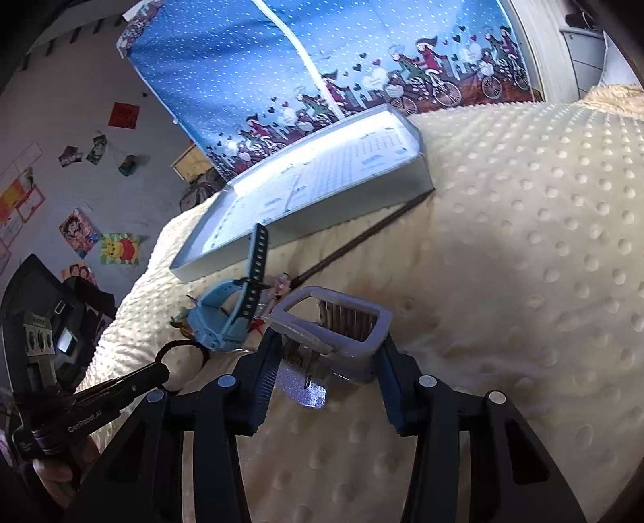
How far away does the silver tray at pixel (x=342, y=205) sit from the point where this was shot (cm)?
around 19.8 centimetres

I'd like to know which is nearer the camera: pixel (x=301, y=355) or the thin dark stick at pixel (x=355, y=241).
pixel (x=301, y=355)

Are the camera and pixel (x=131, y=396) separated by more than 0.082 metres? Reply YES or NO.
YES

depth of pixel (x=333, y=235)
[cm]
around 21.2 centimetres

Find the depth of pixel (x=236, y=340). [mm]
around 183 millimetres

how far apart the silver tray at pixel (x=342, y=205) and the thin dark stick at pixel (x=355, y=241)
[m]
around 0.033 metres

